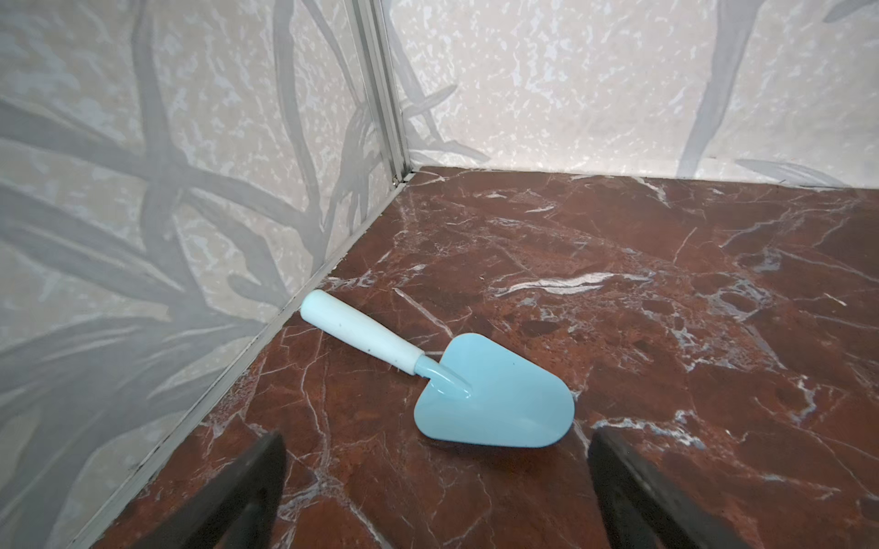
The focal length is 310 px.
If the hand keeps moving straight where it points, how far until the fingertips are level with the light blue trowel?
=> 7.5 cm
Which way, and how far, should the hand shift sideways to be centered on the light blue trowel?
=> Right by 3.5 cm
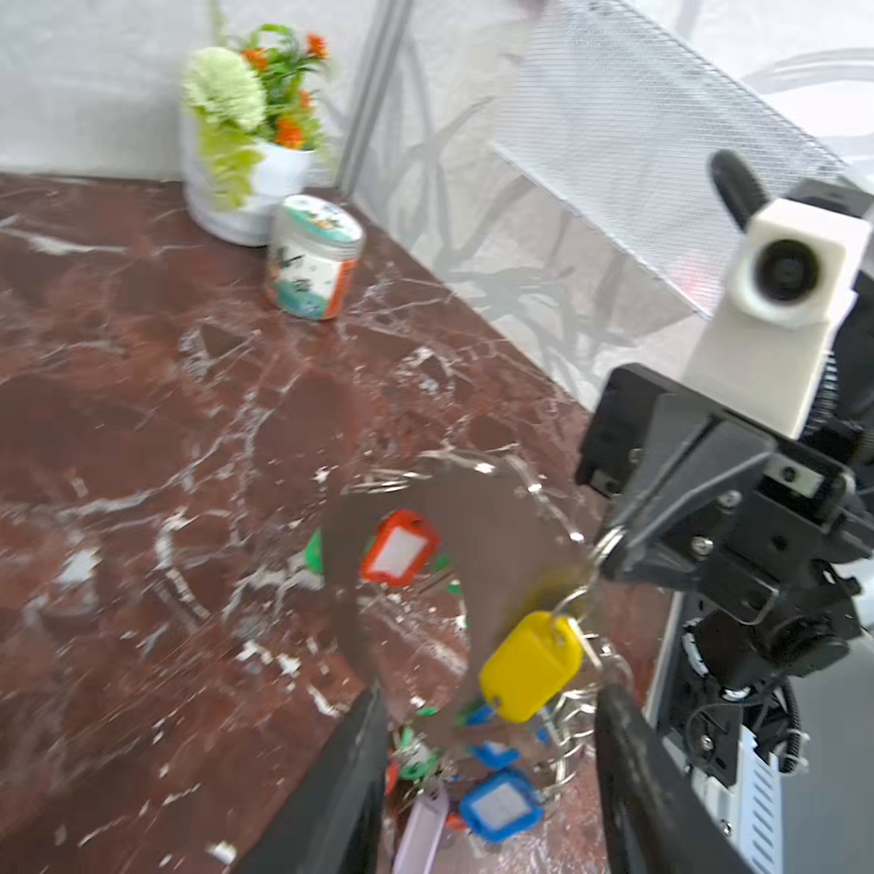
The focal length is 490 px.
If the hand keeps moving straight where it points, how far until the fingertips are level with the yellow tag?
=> 4.5 cm
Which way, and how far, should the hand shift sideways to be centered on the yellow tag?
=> Right by 1.5 cm
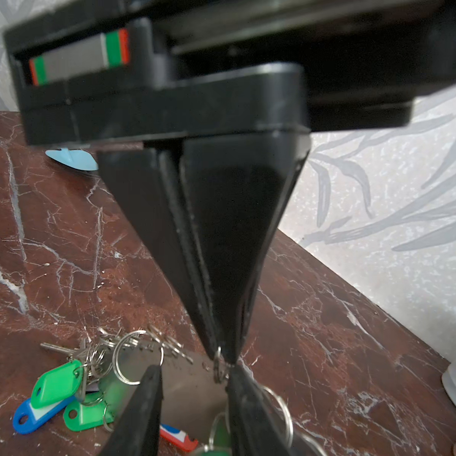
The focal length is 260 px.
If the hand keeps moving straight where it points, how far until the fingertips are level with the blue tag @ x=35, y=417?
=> 4.2 cm
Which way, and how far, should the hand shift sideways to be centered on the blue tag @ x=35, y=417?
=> Left by 10.5 cm
